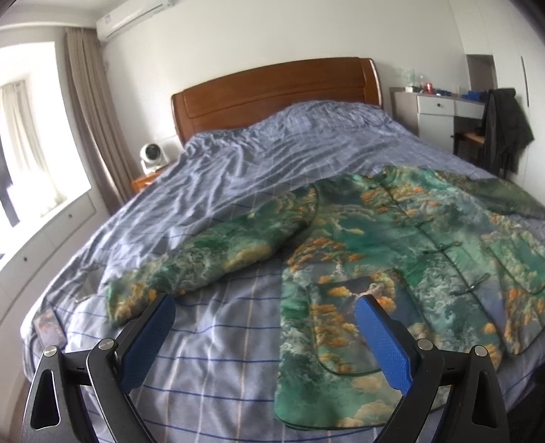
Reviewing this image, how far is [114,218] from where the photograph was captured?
30.15 inches

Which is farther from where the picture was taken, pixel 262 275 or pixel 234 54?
pixel 234 54

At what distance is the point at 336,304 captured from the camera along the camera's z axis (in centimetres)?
26.6

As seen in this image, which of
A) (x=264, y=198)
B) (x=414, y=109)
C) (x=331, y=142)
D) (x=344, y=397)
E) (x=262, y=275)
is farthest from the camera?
(x=414, y=109)

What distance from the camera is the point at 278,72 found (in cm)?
158.7

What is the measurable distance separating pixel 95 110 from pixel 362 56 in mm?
2547

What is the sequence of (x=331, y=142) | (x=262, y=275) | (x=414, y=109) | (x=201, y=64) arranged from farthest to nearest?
(x=201, y=64) → (x=414, y=109) → (x=331, y=142) → (x=262, y=275)

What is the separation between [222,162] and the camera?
112.0 cm

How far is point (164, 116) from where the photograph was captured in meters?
1.875

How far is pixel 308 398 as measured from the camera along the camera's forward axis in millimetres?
165

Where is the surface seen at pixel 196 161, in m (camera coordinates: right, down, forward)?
(-0.451, -0.364, 1.282)

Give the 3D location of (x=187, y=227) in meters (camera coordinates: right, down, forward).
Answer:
(-0.200, 0.014, 0.513)

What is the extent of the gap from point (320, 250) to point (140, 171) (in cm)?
245.5

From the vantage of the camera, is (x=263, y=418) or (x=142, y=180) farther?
(x=142, y=180)

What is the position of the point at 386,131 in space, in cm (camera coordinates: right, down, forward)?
(69.2, -55.0, 117.4)

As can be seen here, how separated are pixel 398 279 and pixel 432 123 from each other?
180.0cm

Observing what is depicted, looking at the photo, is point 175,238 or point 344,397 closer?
point 344,397

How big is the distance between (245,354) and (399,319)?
0.192m

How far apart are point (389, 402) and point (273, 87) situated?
6.433 ft

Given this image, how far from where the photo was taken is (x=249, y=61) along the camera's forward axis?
1620 mm

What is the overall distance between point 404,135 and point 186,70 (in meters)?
1.866

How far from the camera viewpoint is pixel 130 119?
6.165 feet

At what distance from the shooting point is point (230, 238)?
0.432m
